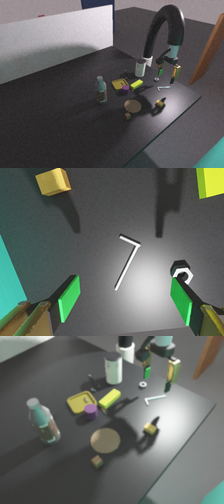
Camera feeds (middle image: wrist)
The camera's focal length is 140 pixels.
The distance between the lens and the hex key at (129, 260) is 21 centimetres.
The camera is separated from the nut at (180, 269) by 19 centimetres.
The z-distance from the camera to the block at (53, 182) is 19 centimetres.
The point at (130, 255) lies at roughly 22 centimetres from the camera.
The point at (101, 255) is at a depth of 22 centimetres.
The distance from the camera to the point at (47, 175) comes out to 19 centimetres.
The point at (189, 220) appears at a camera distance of 19 centimetres.
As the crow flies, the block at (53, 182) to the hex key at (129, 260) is 15 centimetres.
